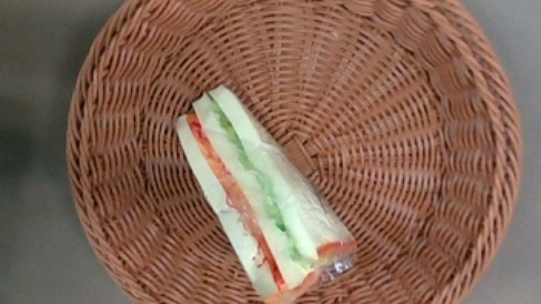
[request] check: width of the sandwich < 0.03 m? True or false?
[reply] false
[request] Tell me the distance between the sandwich at pixel (x=291, y=244) and the woven basket at pixel (x=363, y=65).
[reply] 0.139 m
[request] Say which is more distant from the camera: the woven basket or the sandwich.
[reply] the woven basket
